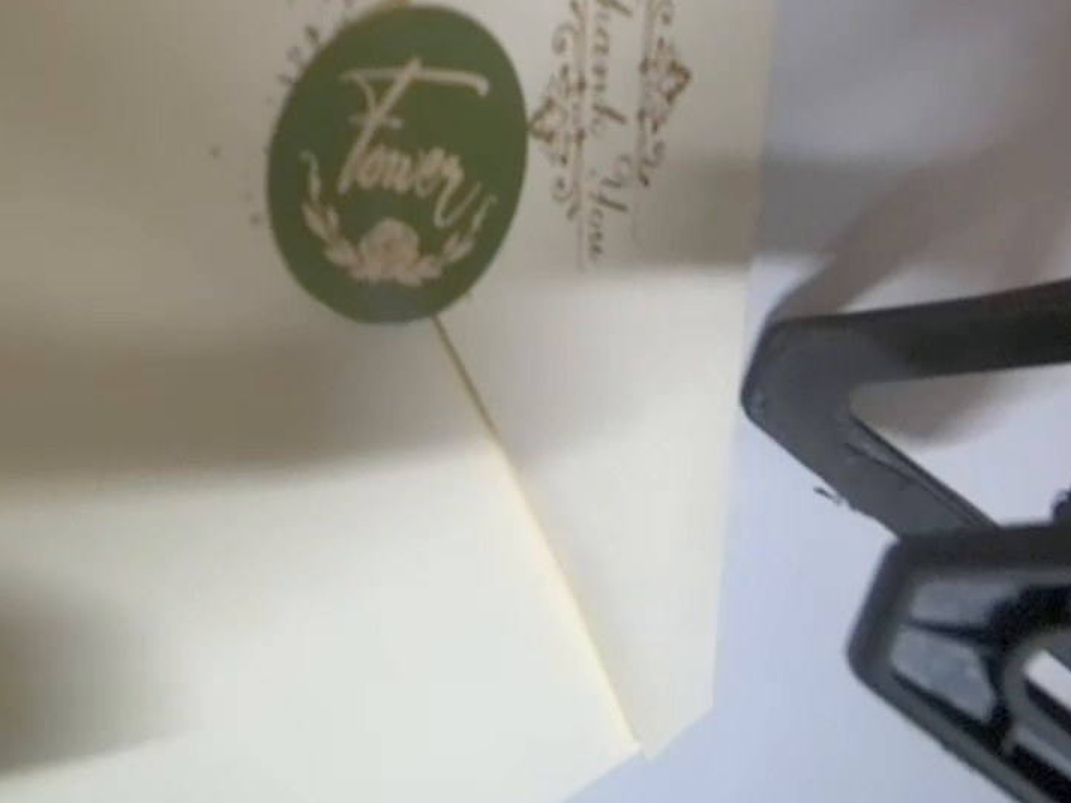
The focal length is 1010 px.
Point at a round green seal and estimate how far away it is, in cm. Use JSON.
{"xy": [392, 164], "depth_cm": 10.2}
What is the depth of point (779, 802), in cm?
21.8
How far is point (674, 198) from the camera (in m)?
0.127
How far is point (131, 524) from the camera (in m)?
0.102
